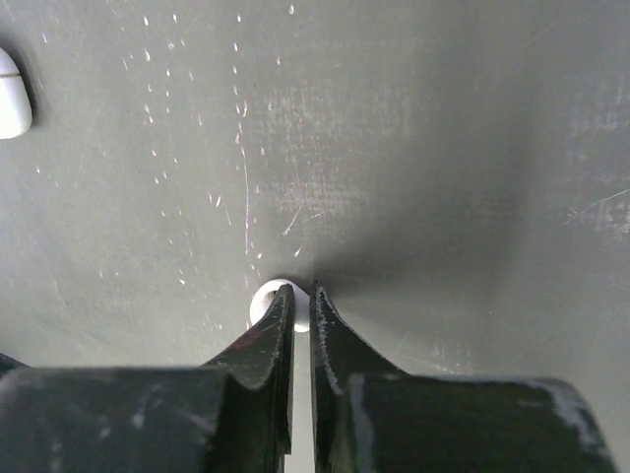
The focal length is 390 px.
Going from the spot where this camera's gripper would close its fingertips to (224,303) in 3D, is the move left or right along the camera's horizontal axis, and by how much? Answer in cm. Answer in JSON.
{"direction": "left", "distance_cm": 3.9}

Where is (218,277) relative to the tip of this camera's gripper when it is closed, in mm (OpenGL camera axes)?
(-41, 3, -30)

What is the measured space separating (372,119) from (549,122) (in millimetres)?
46

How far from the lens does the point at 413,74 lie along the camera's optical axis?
0.104m

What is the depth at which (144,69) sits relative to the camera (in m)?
0.149

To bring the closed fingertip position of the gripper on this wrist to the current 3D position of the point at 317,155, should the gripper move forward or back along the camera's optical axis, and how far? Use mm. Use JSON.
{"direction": "back", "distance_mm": 21}

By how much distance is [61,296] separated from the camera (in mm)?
271

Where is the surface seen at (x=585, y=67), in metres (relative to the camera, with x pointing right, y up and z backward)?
(0.061, 0.039, -0.086)

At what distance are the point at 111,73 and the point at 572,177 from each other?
0.170 m

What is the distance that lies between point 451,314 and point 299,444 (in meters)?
0.063

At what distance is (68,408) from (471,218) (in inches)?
4.18

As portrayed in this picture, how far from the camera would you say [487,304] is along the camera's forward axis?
120mm

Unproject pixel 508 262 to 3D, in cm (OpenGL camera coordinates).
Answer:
(5.7, -0.7, -11.2)

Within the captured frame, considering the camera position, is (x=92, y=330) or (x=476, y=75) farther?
(x=92, y=330)

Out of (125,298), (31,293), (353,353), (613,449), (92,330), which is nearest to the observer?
(353,353)

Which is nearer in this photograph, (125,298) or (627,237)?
(627,237)

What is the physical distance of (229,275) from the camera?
0.570ft

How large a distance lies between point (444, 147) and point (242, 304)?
0.372ft

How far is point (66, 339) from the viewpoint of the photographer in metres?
0.298

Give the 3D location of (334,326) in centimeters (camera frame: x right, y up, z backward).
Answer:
(0.5, -2.3, -10.0)

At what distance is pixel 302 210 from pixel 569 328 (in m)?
0.091

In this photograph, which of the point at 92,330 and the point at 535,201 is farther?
the point at 92,330

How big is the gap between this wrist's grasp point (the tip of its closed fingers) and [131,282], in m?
0.121

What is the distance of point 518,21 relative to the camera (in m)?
0.089

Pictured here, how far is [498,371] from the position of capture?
5.03 inches

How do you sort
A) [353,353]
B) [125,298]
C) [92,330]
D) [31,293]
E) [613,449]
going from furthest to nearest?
1. [31,293]
2. [92,330]
3. [125,298]
4. [613,449]
5. [353,353]

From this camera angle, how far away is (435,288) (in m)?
0.127
